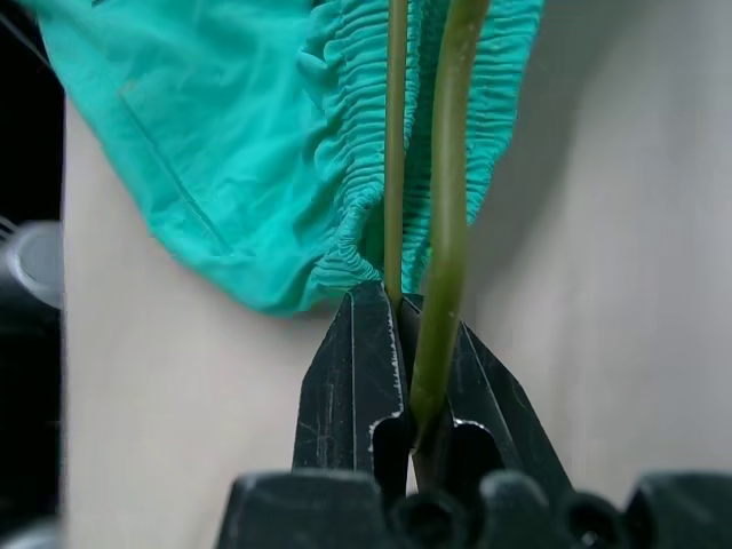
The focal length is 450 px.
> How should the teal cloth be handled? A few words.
Pinch gently, avoid snagging it
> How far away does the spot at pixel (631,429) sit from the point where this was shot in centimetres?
12.3
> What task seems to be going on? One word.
Grasping
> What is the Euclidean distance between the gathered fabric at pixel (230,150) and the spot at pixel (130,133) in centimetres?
4.9
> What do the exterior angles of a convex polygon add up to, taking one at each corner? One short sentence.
They add up to 360 degrees.
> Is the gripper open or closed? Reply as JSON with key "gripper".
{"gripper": "closed"}
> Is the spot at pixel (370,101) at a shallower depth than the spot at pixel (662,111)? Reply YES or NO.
YES
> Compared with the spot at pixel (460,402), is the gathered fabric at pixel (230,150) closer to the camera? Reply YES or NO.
NO
